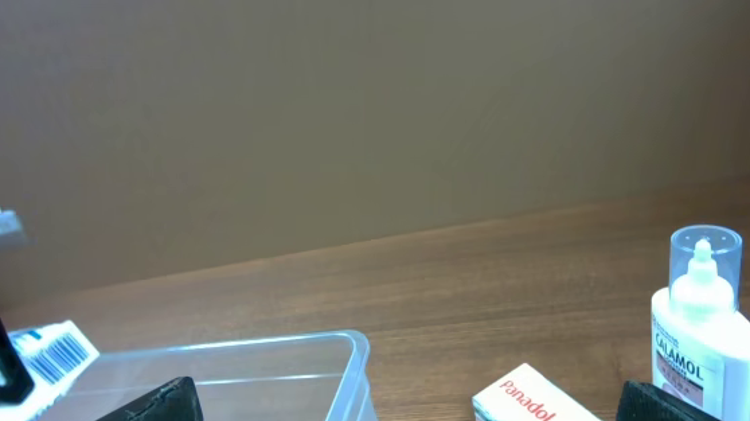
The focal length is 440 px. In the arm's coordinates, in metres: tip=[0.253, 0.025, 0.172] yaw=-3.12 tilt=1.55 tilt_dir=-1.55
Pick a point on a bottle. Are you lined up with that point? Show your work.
Bottle: pixel (707, 345)
Spot straight below the gripper: below the image
Error right in the image ~ 0.122 m
Error up in the image ~ 0.098 m
Image right, in the arm's axes = (cos(yaw), sin(yaw)) = (cos(-3.12), sin(-3.12)) = (-1.000, -0.022)
Image up, in the arm's axes = (-sin(yaw), cos(yaw)) = (0.022, -1.000)
Move = error right * image right + error up * image up = 0.122 * (-1.000, -0.022) + 0.098 * (0.022, -1.000) = (-0.120, -0.101) m
Goal = tip + move = (0.253, 0.025) + (-0.120, -0.101) = (0.133, -0.076) m
Length of the move = sqrt((-0.120)**2 + (-0.101)**2) = 0.157 m
Lined up (within 0.02 m)? 0.157 >= 0.02, so no
